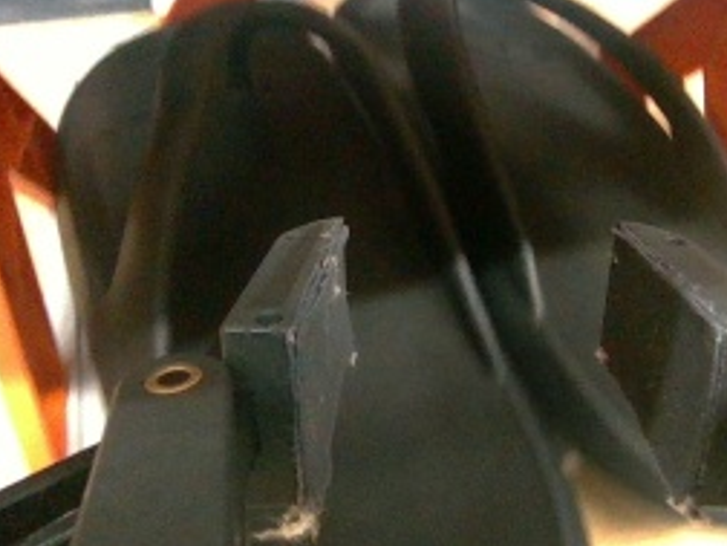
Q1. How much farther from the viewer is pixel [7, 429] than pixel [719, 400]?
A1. Roughly 5.0in farther from the camera.

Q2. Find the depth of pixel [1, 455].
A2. Its depth is about 7.6in.

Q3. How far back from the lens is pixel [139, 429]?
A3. About 2.5in from the camera.

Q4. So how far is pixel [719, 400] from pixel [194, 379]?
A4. Around 2.4in.

